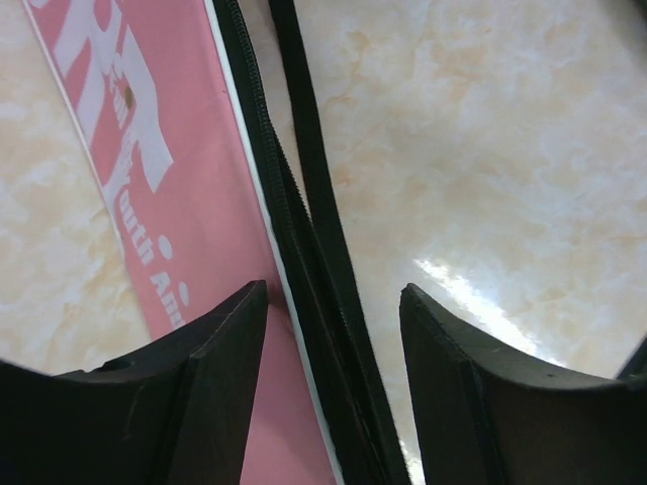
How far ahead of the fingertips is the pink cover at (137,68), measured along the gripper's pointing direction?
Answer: Estimated 4.5 in.
